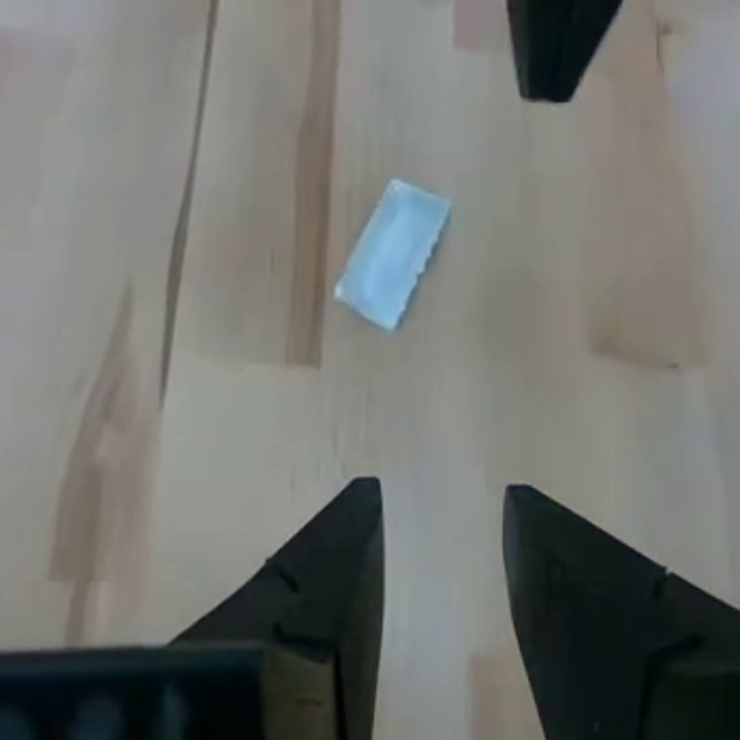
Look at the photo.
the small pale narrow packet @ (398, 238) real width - 2.2cm
